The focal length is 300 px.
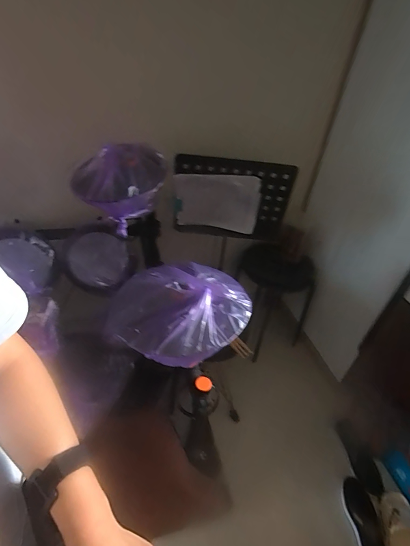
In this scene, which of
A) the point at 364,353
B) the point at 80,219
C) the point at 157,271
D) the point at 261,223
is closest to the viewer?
the point at 157,271

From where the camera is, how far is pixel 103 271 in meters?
1.017

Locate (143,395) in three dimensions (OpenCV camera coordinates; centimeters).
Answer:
(-20.3, 40.3, 100.1)

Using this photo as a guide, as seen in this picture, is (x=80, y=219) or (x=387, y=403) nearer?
(x=80, y=219)

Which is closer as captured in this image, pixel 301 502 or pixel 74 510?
pixel 74 510

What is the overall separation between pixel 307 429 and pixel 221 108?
1.336 meters

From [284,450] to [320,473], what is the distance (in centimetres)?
16.4

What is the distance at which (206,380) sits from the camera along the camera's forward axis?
0.738 metres

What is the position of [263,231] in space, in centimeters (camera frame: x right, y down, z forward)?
(22.8, -16.0, 117.9)

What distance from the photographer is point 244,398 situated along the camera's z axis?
1506 mm

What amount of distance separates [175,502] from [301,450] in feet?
2.167

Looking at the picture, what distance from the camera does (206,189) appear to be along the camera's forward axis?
3.410ft

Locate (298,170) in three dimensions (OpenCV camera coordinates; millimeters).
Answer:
(316, -344, 1020)

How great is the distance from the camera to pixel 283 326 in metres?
1.545

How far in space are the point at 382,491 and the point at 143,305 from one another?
1210mm

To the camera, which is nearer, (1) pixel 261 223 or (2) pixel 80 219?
(2) pixel 80 219

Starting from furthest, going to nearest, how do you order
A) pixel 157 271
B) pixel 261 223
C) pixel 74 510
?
pixel 261 223 > pixel 157 271 > pixel 74 510

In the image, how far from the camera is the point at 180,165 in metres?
1.034

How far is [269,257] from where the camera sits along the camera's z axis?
1186 millimetres

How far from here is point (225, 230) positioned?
116.8cm

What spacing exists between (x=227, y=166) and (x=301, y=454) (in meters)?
1.250

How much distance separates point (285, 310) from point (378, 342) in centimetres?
43.8

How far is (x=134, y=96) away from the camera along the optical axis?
18.42 inches
